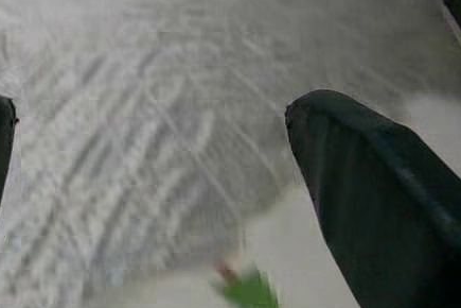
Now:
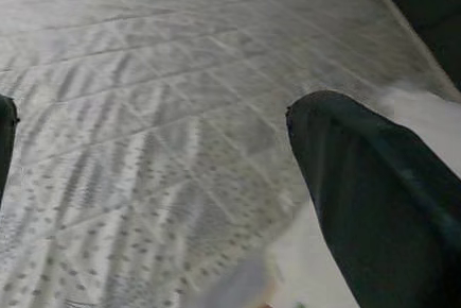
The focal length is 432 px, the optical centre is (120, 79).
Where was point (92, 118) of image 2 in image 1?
[111, 102]
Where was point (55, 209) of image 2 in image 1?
[64, 176]
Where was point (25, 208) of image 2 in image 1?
[37, 172]
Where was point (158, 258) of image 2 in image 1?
[150, 229]
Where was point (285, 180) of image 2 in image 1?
[291, 175]
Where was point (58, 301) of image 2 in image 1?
[53, 252]
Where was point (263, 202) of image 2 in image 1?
[264, 192]
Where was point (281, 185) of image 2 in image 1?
[286, 179]
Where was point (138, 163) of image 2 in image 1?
[147, 144]
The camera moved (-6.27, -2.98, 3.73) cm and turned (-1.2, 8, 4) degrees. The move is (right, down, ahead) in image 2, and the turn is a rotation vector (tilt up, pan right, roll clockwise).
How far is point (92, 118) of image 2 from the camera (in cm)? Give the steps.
Same point in image 1: (111, 102)
Lens distortion: small
With the camera's turn undone = (111, 102) rotated by (1.2, -8, -4) degrees = (52, 96)
Disparity in x = 52 - 92 = -40 px
Pixels from centre = 52 - 120 = -68 px
Depth = (focal length · move right - pixels from centre · move ahead) / disparity = (432 · (-6.27) - (-68) · 3.73) / (-40) = (-2708.64 - (-253.64)) / (-40) = -2455 / (-40) = 61.4 cm
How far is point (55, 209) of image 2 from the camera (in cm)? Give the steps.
Same point in image 1: (64, 176)
Lens distortion: small
With the camera's turn undone = (64, 176) rotated by (1.2, -8, -4) degrees = (8, 175)
Disparity in x = 8 - 55 = -47 px
Pixels from centre = 8 - 120 = -112 px
Depth = (focal length · move right - pixels from centre · move ahead) / disparity = (432 · (-6.27) - (-112) · 3.73) / (-47) = (-2708.64 - (-417.76)) / (-47) = -2290.88 / (-47) = 48.7 cm
